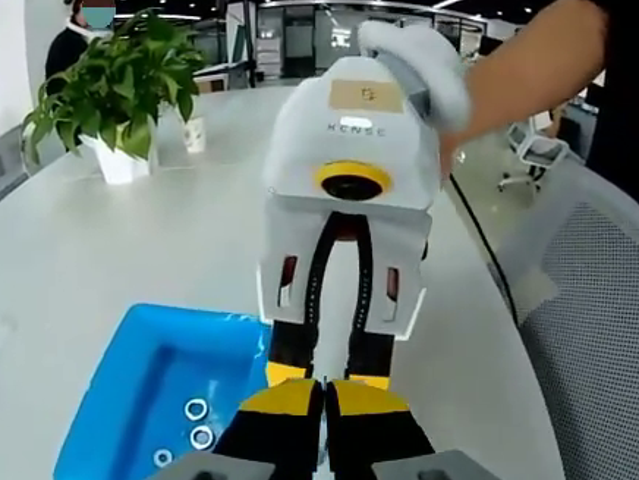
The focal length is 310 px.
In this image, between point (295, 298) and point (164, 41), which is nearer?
point (295, 298)

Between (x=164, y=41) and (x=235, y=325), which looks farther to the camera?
(x=164, y=41)

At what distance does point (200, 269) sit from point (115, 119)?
13.16 inches

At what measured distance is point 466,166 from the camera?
264.0 centimetres

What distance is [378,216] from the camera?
0.511 ft

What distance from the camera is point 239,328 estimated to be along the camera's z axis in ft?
0.70

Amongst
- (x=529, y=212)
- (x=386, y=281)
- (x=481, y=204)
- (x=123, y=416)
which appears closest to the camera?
(x=386, y=281)

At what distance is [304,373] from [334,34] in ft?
20.27

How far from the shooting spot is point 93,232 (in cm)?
40.0

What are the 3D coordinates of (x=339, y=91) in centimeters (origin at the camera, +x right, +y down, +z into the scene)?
(0.7, -5.2, 10.0)

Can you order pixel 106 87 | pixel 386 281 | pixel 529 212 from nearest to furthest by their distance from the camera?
pixel 386 281, pixel 529 212, pixel 106 87

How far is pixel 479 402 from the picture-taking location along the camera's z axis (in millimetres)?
197

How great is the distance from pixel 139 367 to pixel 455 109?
0.27m

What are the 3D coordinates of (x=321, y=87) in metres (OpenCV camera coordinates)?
(0.001, -0.055, 0.102)

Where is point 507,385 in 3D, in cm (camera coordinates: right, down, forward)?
(15.8, 12.2, 20.5)

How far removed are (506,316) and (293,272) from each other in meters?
0.24

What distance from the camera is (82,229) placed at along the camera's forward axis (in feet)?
1.34

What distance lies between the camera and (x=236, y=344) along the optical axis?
0.731 feet

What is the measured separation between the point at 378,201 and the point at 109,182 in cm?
65.0

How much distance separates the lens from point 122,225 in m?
0.41

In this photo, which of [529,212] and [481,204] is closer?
[529,212]

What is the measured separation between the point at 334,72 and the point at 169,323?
0.22 metres

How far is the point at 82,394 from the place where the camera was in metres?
0.19
